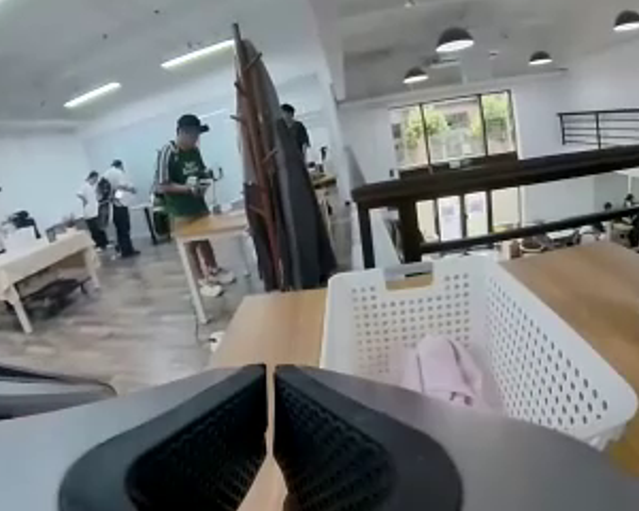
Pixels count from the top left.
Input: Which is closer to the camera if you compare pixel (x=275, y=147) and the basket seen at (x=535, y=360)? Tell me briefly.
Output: The basket seen at (x=535, y=360), by the look of it.
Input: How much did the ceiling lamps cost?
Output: The photo doesn't show what the lamps cost, so I can't tell.
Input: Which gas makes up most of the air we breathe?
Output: Nitrogen
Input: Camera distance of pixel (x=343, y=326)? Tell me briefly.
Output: It's 0.52 m away.
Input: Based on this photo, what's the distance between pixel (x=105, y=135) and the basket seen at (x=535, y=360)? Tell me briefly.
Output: Roughly 6.32 m.
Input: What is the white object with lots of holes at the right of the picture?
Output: A plastic basket
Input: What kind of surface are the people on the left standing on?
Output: A wood-look floor
